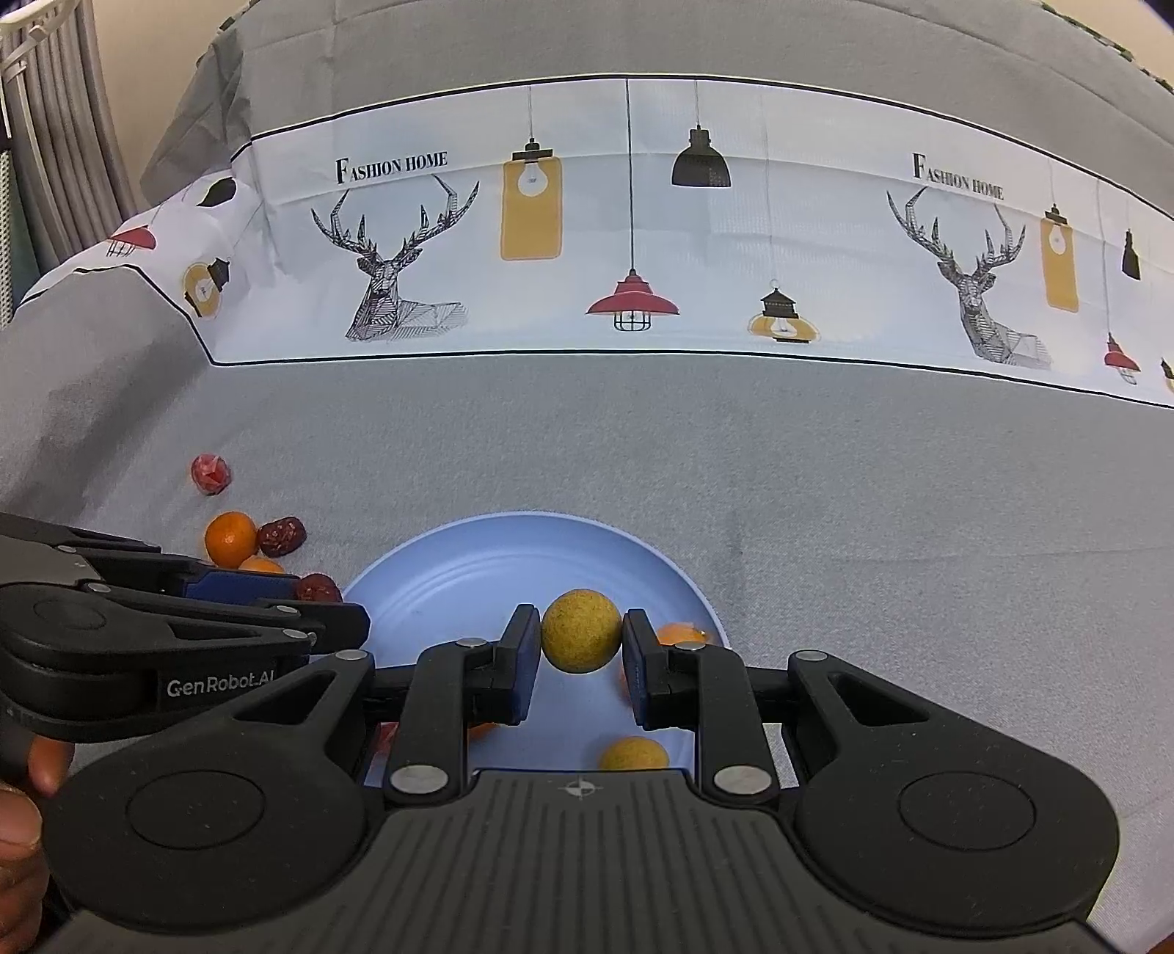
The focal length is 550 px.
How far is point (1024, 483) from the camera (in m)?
0.314
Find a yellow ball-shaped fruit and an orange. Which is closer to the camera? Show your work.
Yellow ball-shaped fruit: pixel (580, 624), depth ≈ 13.6 cm
Orange: pixel (230, 538), depth ≈ 29.4 cm
Depths: 13.6 < 29.4
Closer to the camera: yellow ball-shaped fruit
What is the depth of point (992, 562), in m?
0.272
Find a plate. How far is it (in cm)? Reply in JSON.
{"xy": [458, 581], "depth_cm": 28.8}
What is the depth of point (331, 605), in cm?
17.9
